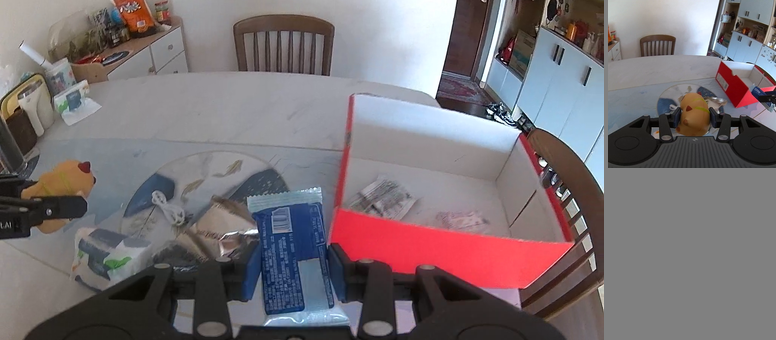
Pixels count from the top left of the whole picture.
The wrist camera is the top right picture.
By what amount is point (668,9) deeper than the red box near (733,84) in cm? -> 51.6 centimeters
What's the additional depth of point (698,98) compared with the orange toy animal near (694,115) in cm? -> 2.5 centimeters
closest to cam between point (725,128) and point (682,22)? -> Point (725,128)
depth check: point (639,19) vs point (700,82), which is farther -> Point (639,19)
